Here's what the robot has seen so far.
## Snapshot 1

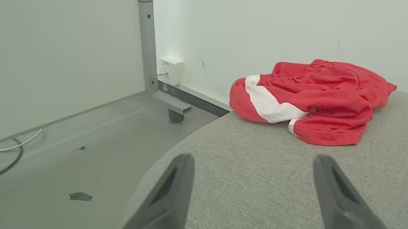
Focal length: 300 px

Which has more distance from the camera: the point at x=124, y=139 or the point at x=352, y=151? point at x=124, y=139
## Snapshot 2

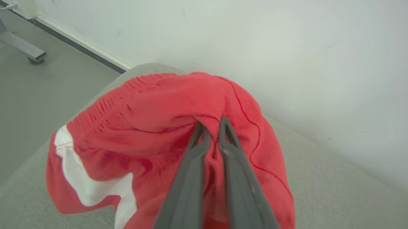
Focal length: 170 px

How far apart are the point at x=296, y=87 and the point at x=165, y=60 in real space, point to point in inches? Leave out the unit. 13.6
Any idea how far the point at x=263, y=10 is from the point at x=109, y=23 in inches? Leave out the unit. 14.7
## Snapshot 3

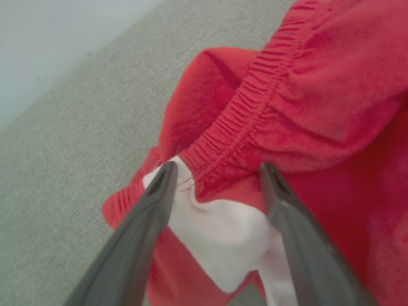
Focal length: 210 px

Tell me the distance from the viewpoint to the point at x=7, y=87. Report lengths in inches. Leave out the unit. 12.3
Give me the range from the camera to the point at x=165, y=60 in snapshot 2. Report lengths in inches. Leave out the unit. 18.2
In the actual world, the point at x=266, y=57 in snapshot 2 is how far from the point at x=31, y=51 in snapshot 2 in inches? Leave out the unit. 29.9
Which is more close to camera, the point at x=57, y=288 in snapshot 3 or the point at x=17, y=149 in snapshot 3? point at x=57, y=288 in snapshot 3
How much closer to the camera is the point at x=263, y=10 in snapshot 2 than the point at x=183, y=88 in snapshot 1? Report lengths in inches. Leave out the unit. 31.9
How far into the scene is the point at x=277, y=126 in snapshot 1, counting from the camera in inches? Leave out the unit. 14.8
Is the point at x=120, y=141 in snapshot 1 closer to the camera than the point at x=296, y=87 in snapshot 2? No.
